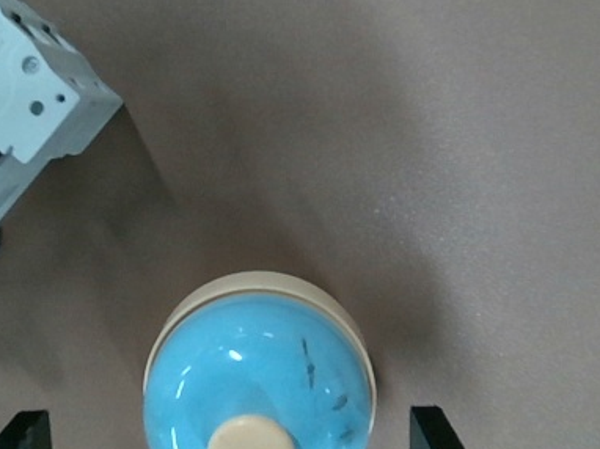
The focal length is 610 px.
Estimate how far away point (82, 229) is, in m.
0.17
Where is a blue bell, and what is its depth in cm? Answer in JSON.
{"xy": [259, 418], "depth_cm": 13.4}
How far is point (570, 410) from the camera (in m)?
0.17
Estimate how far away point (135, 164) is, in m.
0.17
